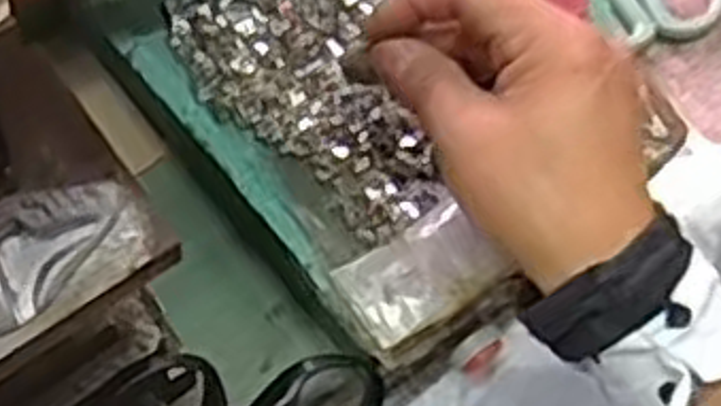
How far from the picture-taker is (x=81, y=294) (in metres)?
0.29

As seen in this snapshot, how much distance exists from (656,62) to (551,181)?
0.21 m

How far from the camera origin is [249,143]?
1.443 feet

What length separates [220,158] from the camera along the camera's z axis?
43.3cm

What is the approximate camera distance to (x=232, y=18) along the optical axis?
463mm

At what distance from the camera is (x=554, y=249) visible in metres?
0.37

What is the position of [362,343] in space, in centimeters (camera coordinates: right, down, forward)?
(0.0, 4.7, 40.9)

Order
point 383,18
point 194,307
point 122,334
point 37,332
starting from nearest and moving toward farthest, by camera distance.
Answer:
point 37,332, point 122,334, point 383,18, point 194,307

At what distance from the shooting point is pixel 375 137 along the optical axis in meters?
0.46

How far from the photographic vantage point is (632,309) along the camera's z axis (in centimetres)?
36.4

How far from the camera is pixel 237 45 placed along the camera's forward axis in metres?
0.46

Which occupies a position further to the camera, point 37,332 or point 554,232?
point 554,232

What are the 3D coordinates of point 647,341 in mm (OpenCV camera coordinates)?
(82, 40, 366)

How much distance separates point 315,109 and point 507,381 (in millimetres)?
135

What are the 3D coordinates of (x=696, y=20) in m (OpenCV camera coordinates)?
(0.149, -0.083, 0.569)

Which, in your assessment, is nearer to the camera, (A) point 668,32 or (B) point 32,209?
(B) point 32,209

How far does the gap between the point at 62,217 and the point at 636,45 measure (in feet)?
1.10

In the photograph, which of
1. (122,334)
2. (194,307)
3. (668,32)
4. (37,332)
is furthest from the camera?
(668,32)

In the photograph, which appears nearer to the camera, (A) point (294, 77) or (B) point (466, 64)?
(B) point (466, 64)

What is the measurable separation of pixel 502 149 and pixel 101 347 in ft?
0.44

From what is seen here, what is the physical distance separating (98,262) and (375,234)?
0.525 feet

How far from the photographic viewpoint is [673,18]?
0.57 meters
